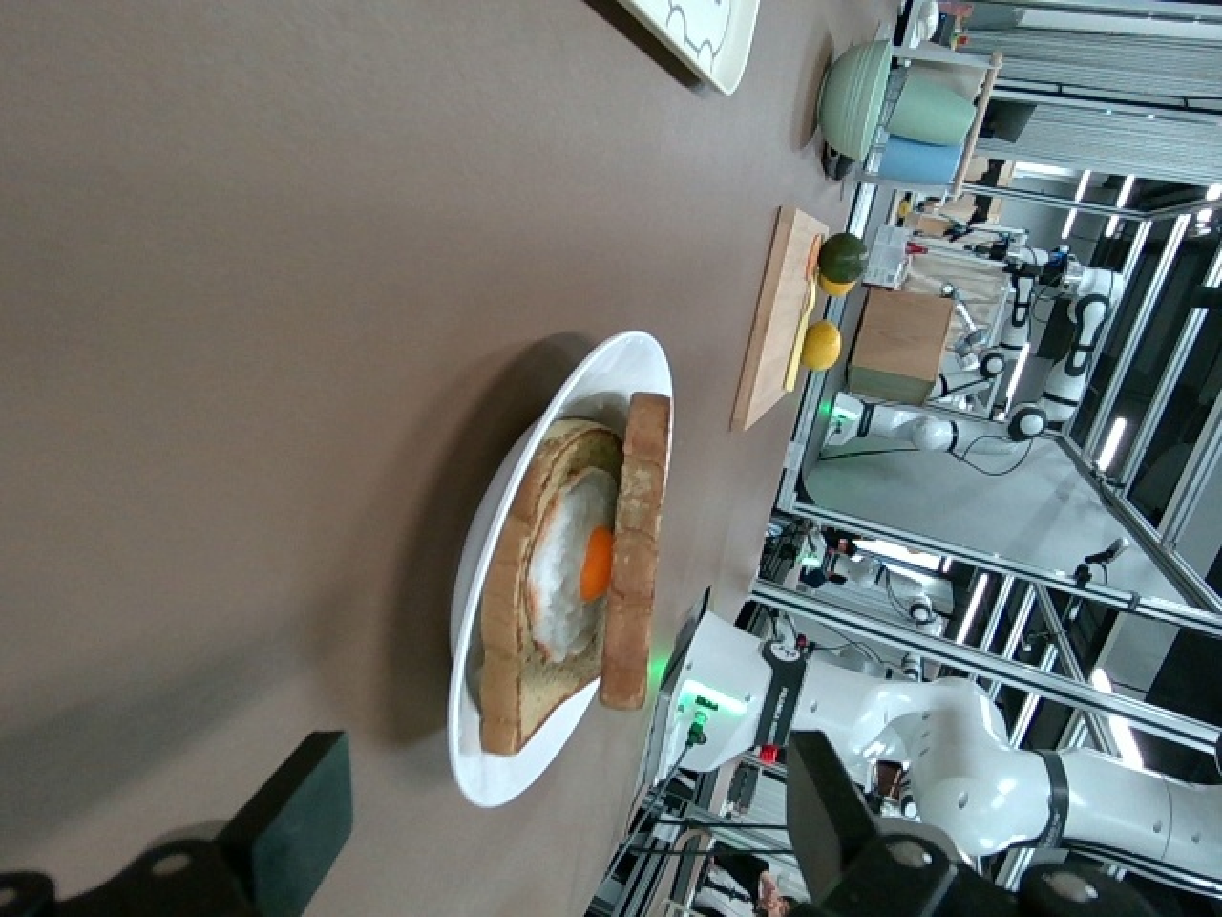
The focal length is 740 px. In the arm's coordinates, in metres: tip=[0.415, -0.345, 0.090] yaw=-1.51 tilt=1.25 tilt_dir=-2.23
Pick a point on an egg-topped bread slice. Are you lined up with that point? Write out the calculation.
Egg-topped bread slice: at (554, 585)
Where the gripper would land if lowered vertically: (247, 611)
Offset right in the picture ~ 0.098 m
Offset up in the picture ~ -0.091 m, ignoring height (the point only appears above the landing spot because of the viewpoint)
Picture right, in the arm's axes = (cos(yaw), sin(yaw)) = (cos(-1.51), sin(-1.51)) = (0.061, -0.998)
Picture up, in the arm's axes = (-sin(yaw), cos(yaw)) = (0.998, 0.061)
Move = offset right * picture right + offset up * picture up = 0.098 * (0.061, -0.998) + (-0.091) * (0.998, 0.061) = (-0.085, -0.103) m
New position = tip + move = (0.415, -0.345) + (-0.085, -0.103) = (0.330, -0.448) m
Length of the move = sqrt((-0.085)**2 + (-0.103)**2) = 0.134 m
Lined up (within 0.02 m)? 0.134 >= 0.02, so no
